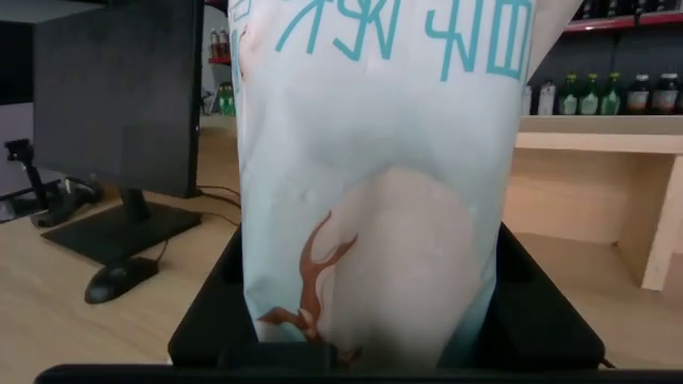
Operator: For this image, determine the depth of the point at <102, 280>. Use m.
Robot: Approximately 0.476 m.
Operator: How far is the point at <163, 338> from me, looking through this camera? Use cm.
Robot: Approximately 39.4 cm.
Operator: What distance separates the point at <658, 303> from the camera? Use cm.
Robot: Approximately 40.4 cm.
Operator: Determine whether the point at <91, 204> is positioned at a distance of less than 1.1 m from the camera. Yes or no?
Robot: Yes.
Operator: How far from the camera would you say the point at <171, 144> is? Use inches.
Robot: Approximately 17.7 in.
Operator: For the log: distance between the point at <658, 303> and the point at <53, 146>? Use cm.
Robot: Approximately 92.3 cm.
